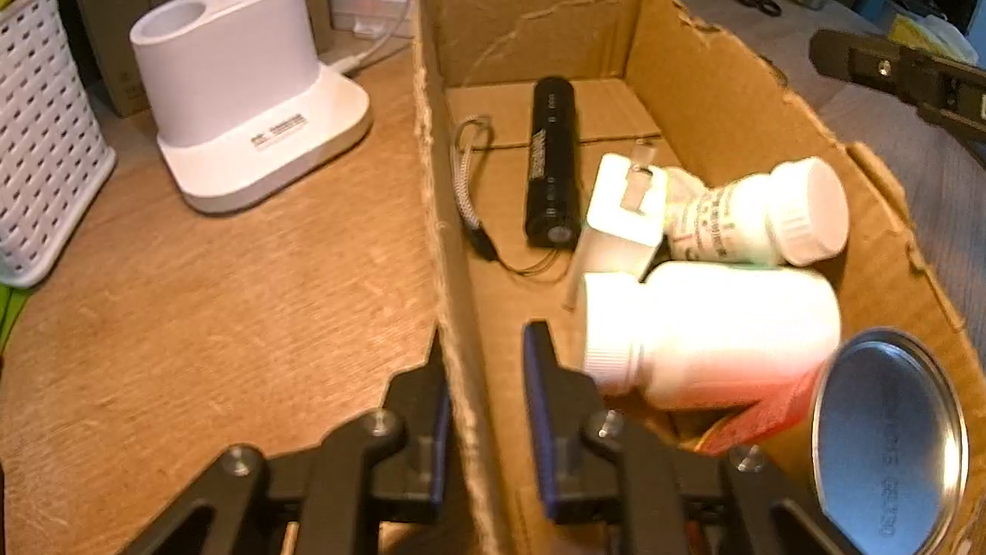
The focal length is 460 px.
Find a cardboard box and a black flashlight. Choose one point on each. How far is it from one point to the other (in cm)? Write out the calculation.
Cardboard box: pixel (738, 96), depth ~ 16.1 cm
Black flashlight: pixel (550, 159), depth ~ 17.4 cm
Gap in the image plane ~ 8.1 cm
Depth gap = 17.4 - 16.1 = 1.3 cm
Straight-line distance = sqrt(gap in the image plane**2 + depth gap**2) = sqrt(8.1**2 + 1.3**2) = 8.2 cm
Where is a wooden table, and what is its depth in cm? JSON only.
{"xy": [204, 322], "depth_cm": 14.3}
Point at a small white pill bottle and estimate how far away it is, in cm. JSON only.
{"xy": [760, 216], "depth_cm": 11.5}
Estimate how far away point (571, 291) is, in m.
0.146
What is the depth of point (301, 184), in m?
0.191
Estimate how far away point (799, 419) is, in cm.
7.0
